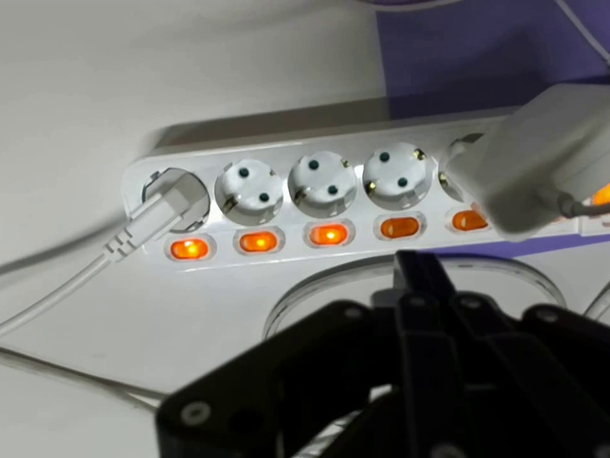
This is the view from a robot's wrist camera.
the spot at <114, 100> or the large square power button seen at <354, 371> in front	No large square power button in view.
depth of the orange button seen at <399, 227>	0.27 m.
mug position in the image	No mug visible.
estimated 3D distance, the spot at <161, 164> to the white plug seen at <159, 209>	0.03 m.
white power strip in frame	Yes.
